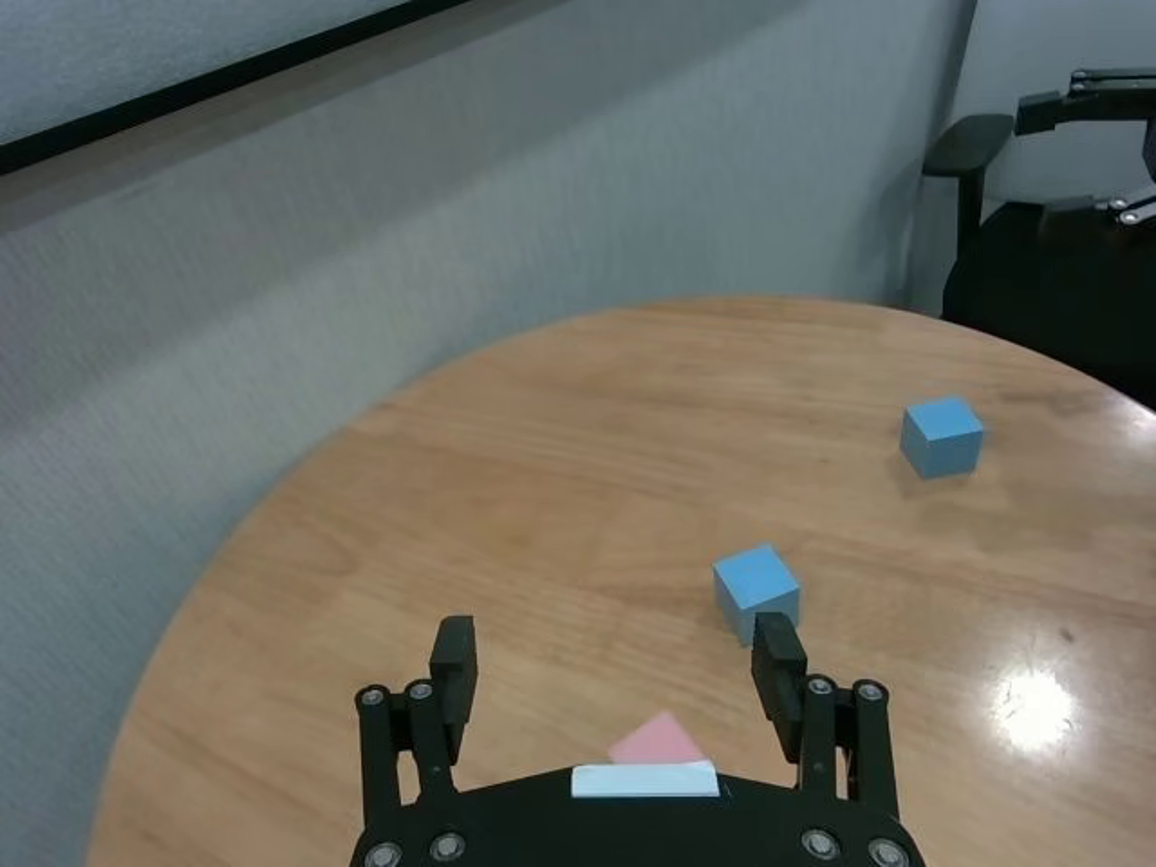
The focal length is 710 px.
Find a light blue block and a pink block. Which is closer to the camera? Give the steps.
Light blue block: pixel (755, 582), depth ≈ 32.8 cm
Pink block: pixel (660, 741), depth ≈ 28.0 cm
Comparison: 28.0 < 32.8
Answer: pink block
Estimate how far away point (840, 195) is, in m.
1.06
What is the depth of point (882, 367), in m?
0.47
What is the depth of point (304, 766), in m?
0.33
